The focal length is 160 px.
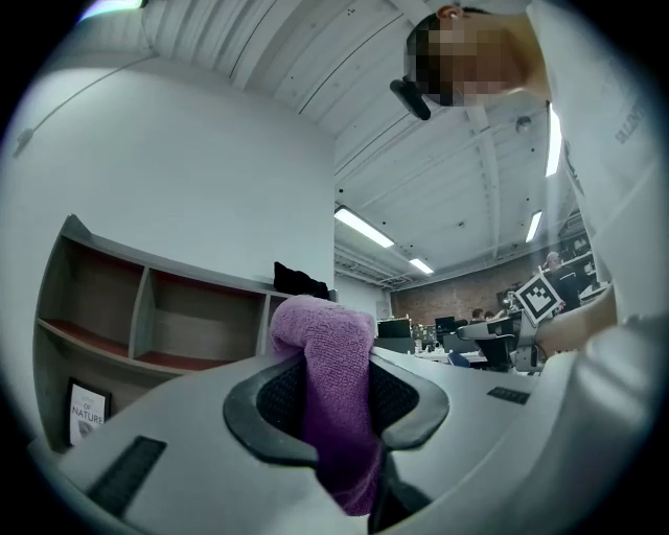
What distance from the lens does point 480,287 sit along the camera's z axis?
142.07 inches

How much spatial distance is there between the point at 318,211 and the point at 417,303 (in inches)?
205.07

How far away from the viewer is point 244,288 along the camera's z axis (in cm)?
37.5

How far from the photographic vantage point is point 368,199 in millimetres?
2183

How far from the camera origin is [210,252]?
0.446m

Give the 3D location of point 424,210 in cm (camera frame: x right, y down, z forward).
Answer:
(150.0, -93.8, 231.4)

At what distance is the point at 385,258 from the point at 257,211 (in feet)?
11.909

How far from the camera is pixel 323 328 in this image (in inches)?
3.63

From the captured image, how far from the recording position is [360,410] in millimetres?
79

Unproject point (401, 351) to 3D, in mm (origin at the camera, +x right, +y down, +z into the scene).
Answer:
(1047, 1309, 2155)

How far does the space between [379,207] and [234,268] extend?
2.332m

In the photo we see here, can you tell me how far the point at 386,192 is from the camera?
80.05 inches

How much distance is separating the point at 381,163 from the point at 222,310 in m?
2.049

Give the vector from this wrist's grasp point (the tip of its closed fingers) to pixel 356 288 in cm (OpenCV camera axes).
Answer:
(68.7, 61.2, 462.3)

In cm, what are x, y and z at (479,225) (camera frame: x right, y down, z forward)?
(291.8, -84.7, 245.1)

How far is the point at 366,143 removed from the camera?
4.672ft

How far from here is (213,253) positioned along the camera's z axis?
45.2cm

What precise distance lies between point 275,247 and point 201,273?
293mm

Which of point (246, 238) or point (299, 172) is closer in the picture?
point (246, 238)

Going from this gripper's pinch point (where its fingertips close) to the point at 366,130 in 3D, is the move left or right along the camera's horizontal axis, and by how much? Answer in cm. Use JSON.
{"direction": "right", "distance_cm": 31.8}

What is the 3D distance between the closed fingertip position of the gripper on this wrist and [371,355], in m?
0.024

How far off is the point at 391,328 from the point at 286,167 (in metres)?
2.631

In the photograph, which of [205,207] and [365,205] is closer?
[205,207]

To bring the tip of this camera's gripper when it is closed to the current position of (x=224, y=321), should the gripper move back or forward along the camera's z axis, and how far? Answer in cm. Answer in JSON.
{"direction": "forward", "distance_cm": 30.8}

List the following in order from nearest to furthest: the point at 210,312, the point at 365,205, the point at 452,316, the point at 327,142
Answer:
the point at 210,312 < the point at 327,142 < the point at 365,205 < the point at 452,316

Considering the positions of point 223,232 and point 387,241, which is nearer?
point 223,232

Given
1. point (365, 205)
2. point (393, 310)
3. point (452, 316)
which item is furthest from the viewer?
point (393, 310)
